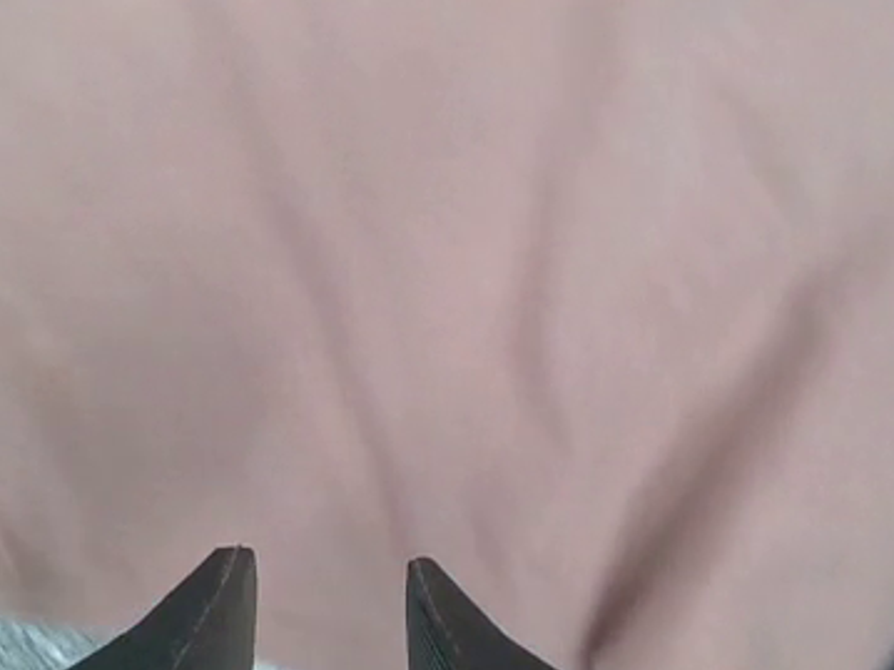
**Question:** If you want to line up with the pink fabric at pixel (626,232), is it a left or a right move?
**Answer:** Right

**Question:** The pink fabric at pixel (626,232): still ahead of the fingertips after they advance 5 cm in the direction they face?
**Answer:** Yes

